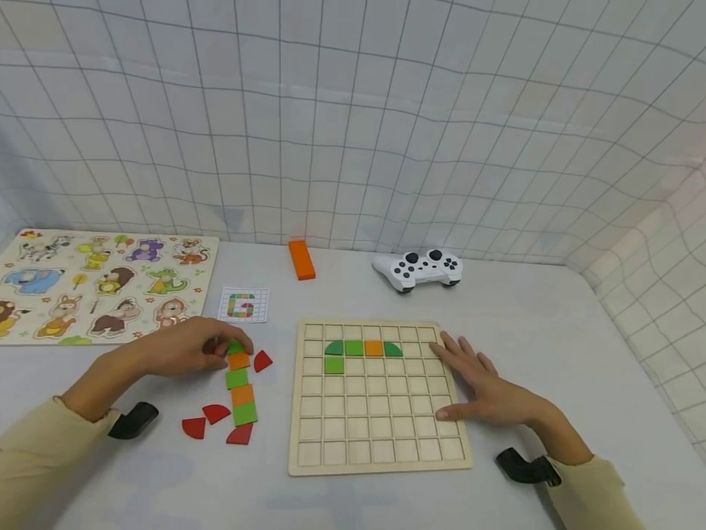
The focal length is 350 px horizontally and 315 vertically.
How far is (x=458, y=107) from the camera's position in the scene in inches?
18.04

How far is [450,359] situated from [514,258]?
0.315 meters

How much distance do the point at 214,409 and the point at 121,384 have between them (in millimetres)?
118

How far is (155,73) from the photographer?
409 mm

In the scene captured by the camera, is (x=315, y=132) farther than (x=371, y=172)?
No

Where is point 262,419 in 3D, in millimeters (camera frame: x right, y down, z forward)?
(-109, 208, 431)

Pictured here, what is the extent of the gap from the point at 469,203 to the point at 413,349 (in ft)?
0.934

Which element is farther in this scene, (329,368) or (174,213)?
(174,213)

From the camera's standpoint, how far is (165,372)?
37.8cm

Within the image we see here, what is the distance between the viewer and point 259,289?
563mm

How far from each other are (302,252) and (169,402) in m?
0.308

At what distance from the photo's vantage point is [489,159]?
52.5cm

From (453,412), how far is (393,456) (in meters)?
0.097

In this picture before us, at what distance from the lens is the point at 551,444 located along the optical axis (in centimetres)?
39.2

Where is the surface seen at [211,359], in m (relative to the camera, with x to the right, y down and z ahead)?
(-0.171, 0.127, 0.432)

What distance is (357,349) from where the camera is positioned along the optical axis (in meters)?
0.509

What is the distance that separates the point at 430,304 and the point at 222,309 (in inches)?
13.05

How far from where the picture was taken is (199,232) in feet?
2.013

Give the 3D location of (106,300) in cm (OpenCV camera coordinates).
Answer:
(-34.6, 5.5, 50.7)

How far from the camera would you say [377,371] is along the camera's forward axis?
0.493 metres

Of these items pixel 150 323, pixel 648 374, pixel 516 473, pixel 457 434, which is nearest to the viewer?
pixel 516 473

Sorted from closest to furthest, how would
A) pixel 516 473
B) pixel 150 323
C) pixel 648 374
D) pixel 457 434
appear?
pixel 516 473 → pixel 457 434 → pixel 150 323 → pixel 648 374

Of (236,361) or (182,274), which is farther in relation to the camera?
(182,274)
